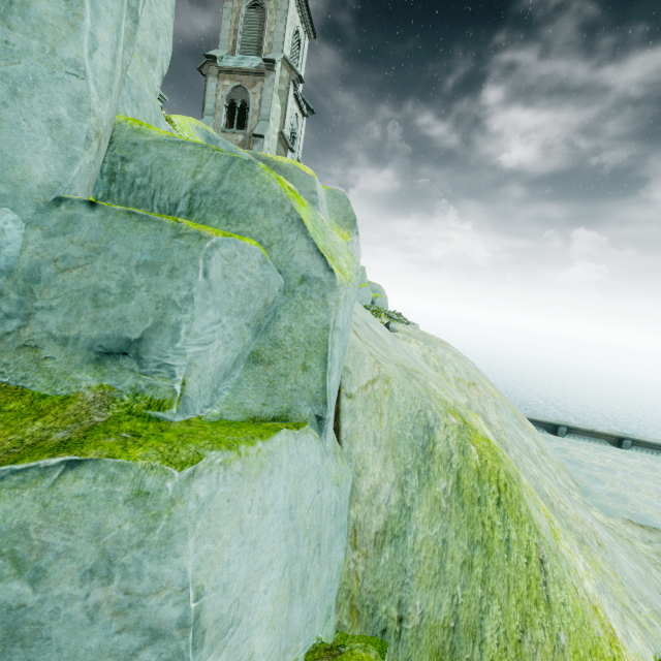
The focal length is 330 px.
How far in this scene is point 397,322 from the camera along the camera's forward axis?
1775cm

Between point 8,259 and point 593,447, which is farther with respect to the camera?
point 593,447

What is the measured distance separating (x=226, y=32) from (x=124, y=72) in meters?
29.1

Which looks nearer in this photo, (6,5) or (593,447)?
(6,5)

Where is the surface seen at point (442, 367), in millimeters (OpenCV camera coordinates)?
(4482, 1466, 13219)

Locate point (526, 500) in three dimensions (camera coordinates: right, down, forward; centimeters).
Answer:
(250, 217, 422)

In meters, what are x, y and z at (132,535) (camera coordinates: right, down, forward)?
(-0.74, 0.76, 1.23)

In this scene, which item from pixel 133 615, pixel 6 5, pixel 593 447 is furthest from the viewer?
pixel 593 447

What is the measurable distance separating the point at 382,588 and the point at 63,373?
3.37 meters

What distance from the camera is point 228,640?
1.52 metres

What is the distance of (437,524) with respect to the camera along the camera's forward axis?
350 cm

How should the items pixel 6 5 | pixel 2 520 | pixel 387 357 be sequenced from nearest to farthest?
1. pixel 2 520
2. pixel 6 5
3. pixel 387 357

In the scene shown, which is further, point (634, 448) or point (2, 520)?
point (634, 448)

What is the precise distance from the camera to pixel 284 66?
23.1m

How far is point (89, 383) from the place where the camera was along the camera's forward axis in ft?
5.60

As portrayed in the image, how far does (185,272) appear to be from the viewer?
186 cm

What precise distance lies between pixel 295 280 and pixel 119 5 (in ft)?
6.37

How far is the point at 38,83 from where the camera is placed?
159 cm

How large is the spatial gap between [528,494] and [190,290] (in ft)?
16.7

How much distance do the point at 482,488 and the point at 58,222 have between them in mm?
4360

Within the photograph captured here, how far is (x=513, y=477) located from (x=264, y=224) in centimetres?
423

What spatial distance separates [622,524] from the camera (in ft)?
38.8

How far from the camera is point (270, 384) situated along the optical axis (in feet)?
8.40
